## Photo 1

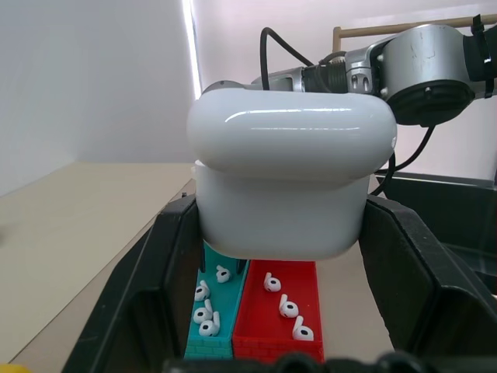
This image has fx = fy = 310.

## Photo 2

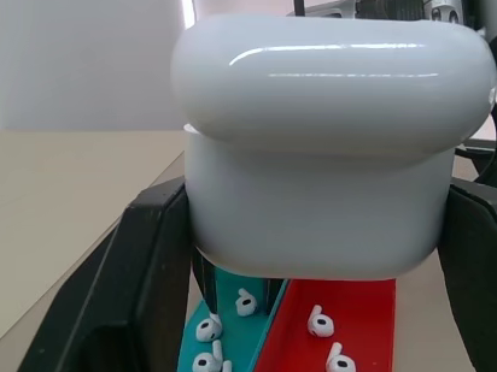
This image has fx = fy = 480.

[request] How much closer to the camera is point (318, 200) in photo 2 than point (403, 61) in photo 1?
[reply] 15.4 centimetres.
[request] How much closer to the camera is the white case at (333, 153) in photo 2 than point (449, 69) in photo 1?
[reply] 15.0 centimetres.
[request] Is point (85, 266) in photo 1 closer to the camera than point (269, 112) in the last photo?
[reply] No.
